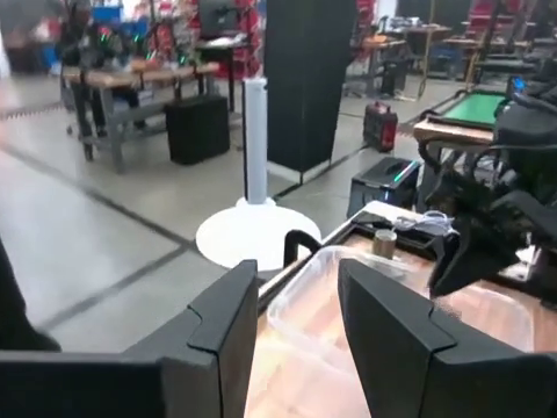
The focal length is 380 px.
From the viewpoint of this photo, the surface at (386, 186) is 77 in away.
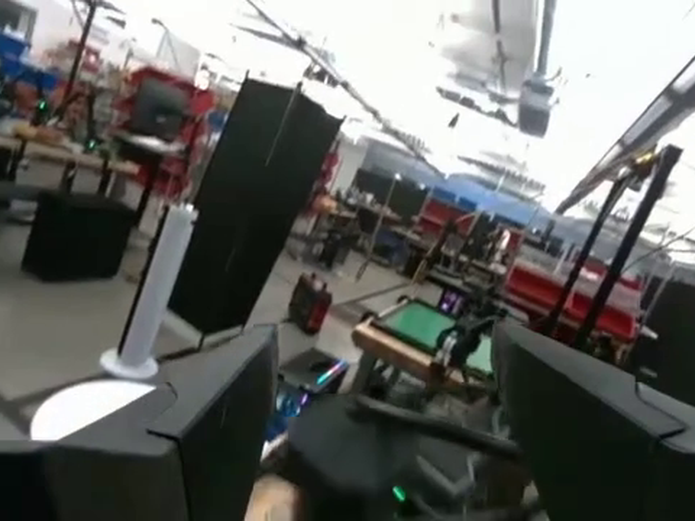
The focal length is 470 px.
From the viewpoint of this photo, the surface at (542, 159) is 206 in away.
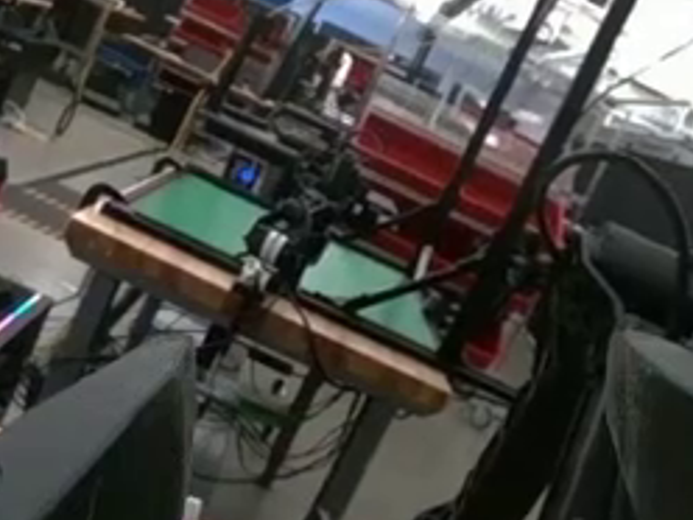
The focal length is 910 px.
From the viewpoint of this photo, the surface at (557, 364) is 22 in away.
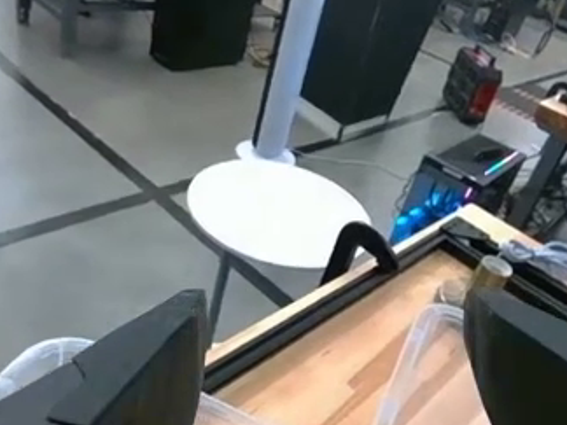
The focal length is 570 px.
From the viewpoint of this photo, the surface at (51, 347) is 14 in away.
